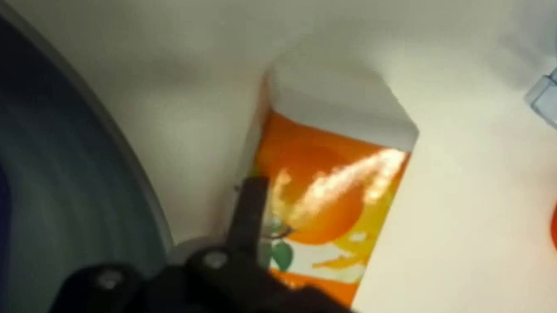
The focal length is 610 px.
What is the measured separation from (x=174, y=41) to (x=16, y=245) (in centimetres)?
8.4

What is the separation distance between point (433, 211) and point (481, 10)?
74mm

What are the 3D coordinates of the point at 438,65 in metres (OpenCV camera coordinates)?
(0.053, -0.030, 0.197)

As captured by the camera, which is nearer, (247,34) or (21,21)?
(21,21)

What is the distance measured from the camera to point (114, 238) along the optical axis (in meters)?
0.19

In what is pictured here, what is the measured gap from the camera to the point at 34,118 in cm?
17.8

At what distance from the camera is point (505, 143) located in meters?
0.21

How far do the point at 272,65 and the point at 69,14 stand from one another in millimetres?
61

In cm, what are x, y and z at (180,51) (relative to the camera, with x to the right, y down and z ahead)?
(-3.0, -3.2, 18.7)

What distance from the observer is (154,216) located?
0.17 metres

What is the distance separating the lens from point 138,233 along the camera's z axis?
0.18 m

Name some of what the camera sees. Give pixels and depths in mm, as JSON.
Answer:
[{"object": "small white-and-orange juice carton", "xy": [325, 185], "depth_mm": 158}]

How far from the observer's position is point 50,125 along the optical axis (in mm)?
177

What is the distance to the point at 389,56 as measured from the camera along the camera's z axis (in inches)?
7.64

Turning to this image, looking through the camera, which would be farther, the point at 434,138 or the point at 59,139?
the point at 434,138

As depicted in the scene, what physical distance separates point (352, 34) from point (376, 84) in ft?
0.06

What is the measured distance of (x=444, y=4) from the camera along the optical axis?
0.618 ft

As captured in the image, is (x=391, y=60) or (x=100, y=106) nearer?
(x=100, y=106)
